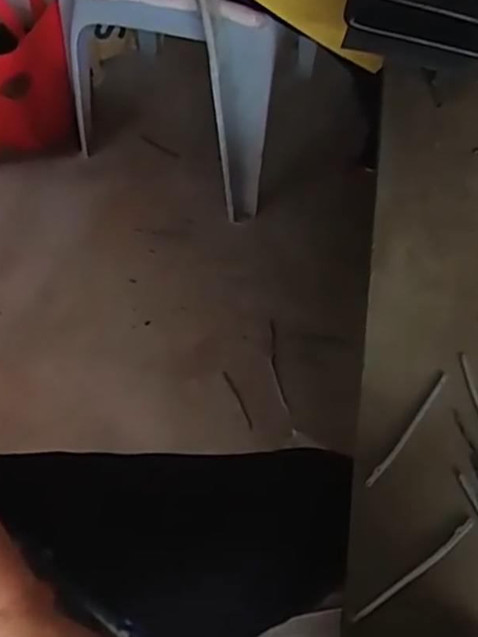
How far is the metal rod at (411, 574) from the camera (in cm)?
40.4
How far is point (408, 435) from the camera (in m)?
0.46
